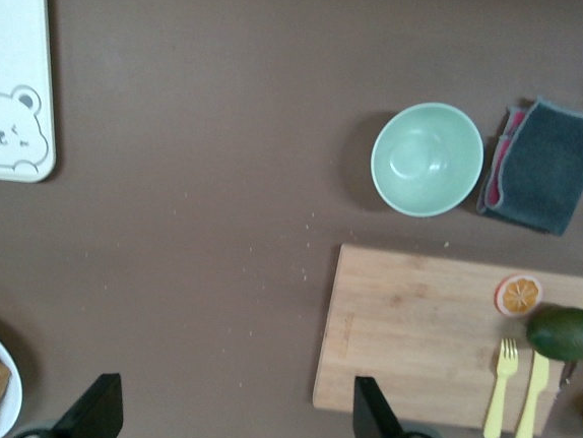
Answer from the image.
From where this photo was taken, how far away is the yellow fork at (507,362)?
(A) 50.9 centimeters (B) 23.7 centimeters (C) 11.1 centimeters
A
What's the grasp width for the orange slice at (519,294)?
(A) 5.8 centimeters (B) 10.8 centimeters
A
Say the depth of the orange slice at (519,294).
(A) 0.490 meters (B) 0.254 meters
A
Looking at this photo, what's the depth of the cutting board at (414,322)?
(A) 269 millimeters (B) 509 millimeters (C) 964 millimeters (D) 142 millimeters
B
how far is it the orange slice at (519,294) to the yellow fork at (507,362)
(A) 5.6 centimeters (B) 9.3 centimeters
B
